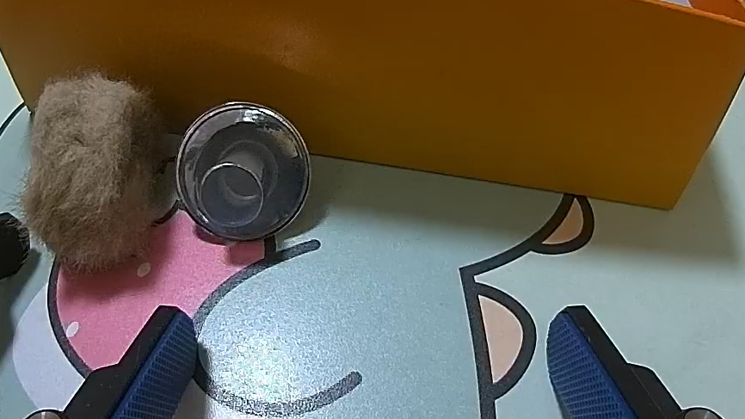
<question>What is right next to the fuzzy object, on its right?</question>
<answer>A shiny, round metallic object is right next to it.</answer>
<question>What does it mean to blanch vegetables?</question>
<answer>Boil briefly, then cool in ice water.</answer>
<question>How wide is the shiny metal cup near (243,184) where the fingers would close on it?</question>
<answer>3.4 cm</answer>
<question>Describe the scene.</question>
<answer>A gripper with two blue and black fingers is above a pale surface printed with a cartoon design in pink, peach and dark outlines. A fuzzy brown object and a shiny round metallic object sit near an orange box. Part of a dark object shows at the left edge.</answer>
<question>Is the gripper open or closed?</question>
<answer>It's open.</answer>
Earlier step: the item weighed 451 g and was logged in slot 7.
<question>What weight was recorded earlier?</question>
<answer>451 g</answer>
